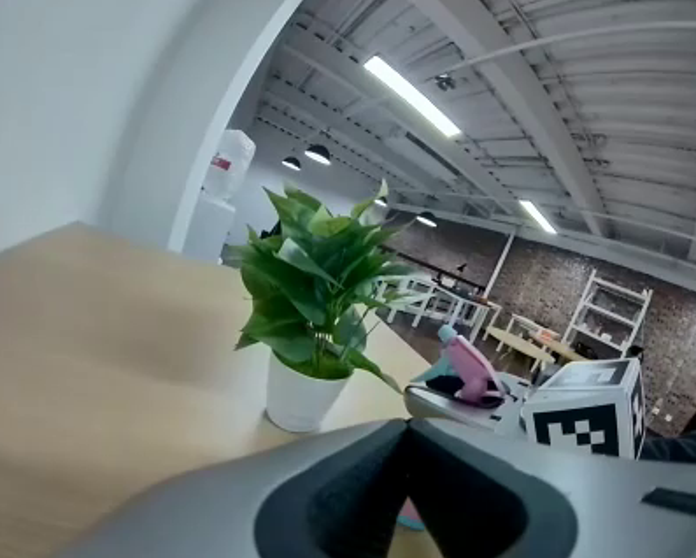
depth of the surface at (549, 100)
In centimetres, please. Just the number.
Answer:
174.9
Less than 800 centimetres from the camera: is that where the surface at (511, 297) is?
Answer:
yes
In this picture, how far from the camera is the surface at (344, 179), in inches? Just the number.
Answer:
204.1
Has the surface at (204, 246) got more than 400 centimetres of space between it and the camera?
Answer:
no
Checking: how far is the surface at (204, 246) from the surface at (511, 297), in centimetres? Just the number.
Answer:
447.6
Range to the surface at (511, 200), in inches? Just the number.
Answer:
156.0
